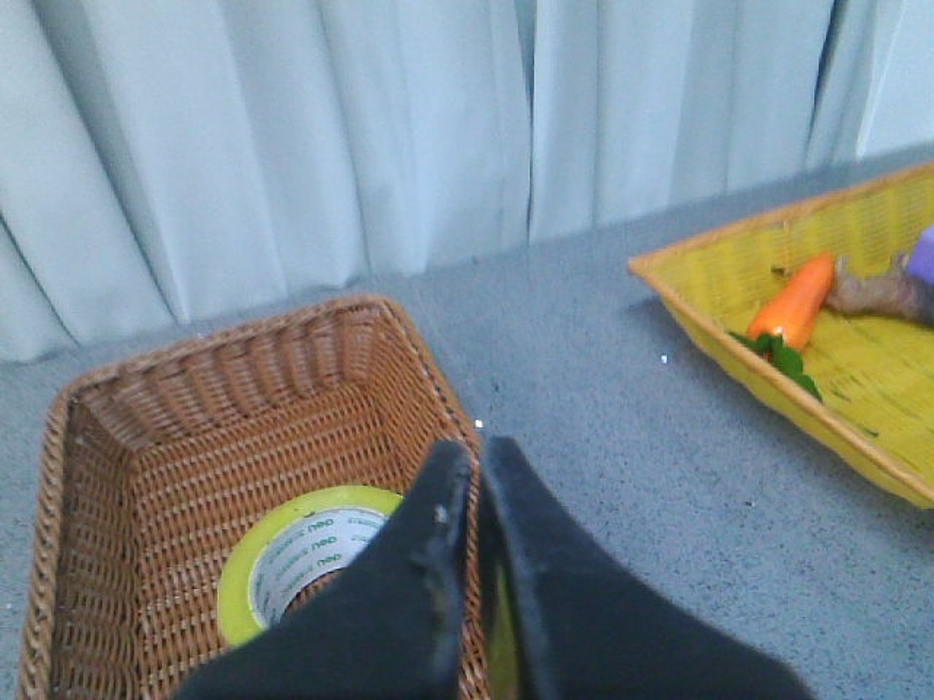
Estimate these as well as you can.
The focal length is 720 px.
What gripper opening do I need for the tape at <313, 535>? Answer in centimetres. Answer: To fit around the tape at <313, 535>, the fingers should spread 4.5 cm.
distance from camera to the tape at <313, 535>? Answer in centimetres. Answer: In camera coordinates, the tape at <313, 535> has a depth of 38.9 cm.
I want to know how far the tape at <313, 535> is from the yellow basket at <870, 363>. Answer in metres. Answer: The real-world distance between the tape at <313, 535> and the yellow basket at <870, 363> is approximately 0.424 m.
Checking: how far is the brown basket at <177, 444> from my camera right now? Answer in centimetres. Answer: The brown basket at <177, 444> has a depth from the camera of 51.0 cm.
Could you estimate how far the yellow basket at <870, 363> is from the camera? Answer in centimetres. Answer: Along the camera's viewing axis, the yellow basket at <870, 363> is 54.4 cm out.
